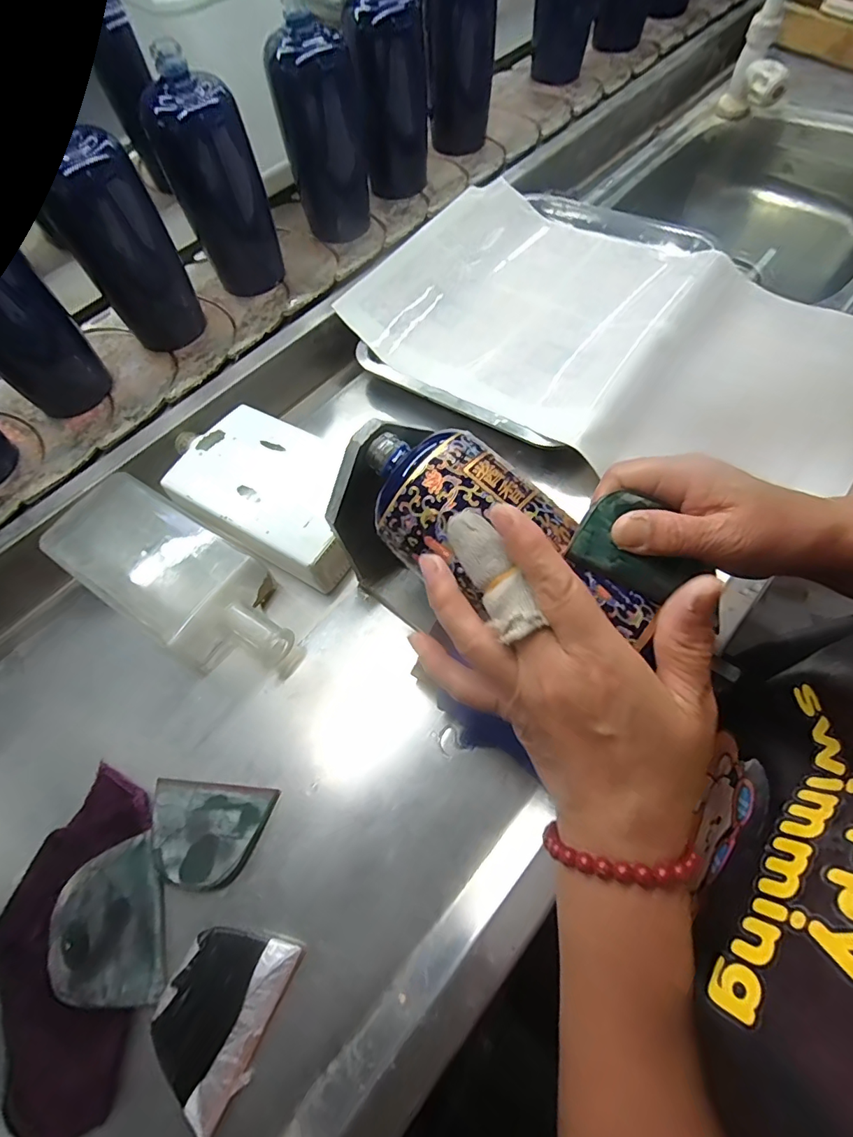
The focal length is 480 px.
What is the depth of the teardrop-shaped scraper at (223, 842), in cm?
30.8
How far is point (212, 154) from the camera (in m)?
0.447
